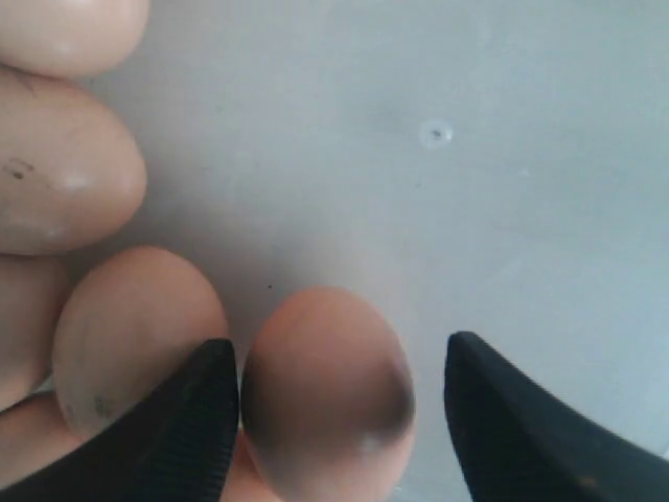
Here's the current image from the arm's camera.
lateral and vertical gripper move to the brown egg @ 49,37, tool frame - 5.7 cm left; 7.3 cm up
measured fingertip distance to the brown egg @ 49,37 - 9.3 cm
